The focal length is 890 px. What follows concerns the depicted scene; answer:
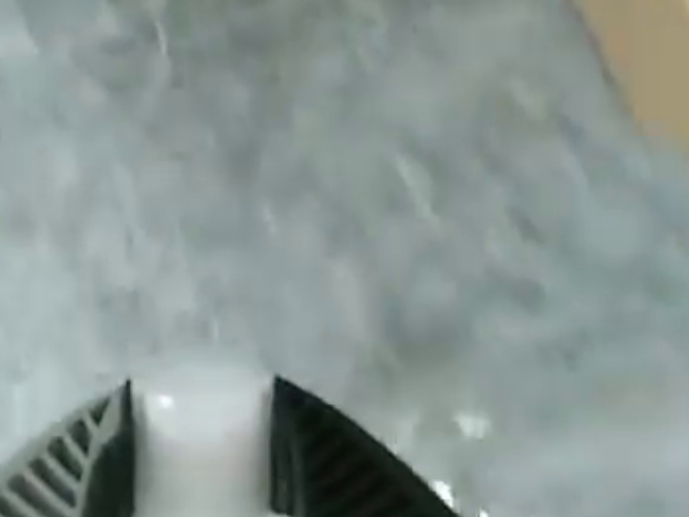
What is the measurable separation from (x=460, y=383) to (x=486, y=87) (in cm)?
6.3

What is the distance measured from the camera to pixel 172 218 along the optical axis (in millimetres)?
189

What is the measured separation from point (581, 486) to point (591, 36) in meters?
0.097

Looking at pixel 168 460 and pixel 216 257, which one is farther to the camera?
pixel 216 257

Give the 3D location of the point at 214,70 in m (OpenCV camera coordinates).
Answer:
(-0.027, -0.038, 0.182)

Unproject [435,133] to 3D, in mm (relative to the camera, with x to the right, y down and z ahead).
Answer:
(18, -25, 187)

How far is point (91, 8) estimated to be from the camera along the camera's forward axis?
0.583ft

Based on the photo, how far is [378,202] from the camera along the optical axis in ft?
0.622

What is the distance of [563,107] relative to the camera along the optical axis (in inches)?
7.35

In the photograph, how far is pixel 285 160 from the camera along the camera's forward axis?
0.187 meters

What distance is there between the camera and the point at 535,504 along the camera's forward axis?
8.13 inches

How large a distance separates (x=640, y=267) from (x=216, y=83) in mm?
96

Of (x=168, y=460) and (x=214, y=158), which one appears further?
(x=214, y=158)

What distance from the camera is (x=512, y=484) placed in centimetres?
20.5

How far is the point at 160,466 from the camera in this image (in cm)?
12.4

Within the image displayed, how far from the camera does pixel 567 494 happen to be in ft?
0.675

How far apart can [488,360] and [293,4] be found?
0.279ft

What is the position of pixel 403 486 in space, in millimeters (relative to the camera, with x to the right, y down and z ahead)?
(7, 28, 107)

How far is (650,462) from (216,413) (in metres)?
0.120

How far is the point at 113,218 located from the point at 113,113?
0.022m

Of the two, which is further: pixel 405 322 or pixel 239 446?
pixel 405 322
